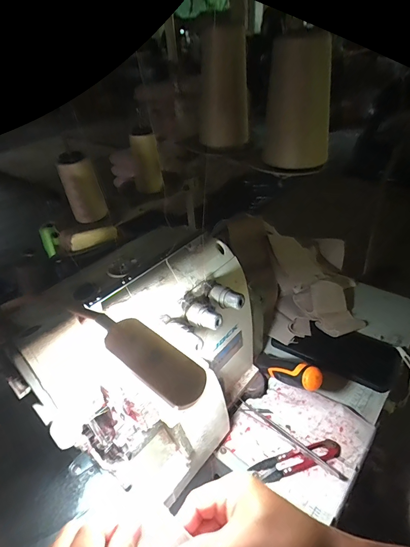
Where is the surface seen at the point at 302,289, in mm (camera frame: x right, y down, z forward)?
(157, 27, 546)

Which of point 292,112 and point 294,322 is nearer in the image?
point 292,112

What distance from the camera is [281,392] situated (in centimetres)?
45.5

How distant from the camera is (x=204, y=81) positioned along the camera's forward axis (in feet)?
1.75

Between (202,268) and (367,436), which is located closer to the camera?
(202,268)

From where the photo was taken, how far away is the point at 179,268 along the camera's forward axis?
0.33 meters

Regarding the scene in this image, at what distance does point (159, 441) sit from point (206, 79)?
1.674 feet

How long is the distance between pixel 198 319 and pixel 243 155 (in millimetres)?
345

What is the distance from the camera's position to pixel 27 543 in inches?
10.10

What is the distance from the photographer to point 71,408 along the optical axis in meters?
0.25

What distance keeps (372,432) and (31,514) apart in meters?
0.37

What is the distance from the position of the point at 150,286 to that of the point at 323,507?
0.29 metres

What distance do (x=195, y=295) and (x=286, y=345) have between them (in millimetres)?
231

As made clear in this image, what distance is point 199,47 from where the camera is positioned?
1.681 ft

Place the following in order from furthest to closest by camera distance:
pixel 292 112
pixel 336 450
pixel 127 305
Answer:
1. pixel 292 112
2. pixel 336 450
3. pixel 127 305

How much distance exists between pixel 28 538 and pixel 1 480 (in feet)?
0.19

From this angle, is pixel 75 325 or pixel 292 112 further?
pixel 292 112

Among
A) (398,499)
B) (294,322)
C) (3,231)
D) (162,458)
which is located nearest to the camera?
(162,458)

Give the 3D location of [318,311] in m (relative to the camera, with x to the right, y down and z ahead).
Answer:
(0.178, 0.060, 0.528)

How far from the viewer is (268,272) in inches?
21.91

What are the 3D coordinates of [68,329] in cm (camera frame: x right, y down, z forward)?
(-10.1, 4.2, 25.0)

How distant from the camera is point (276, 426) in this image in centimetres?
41.9

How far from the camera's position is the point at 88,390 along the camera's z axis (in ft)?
0.86
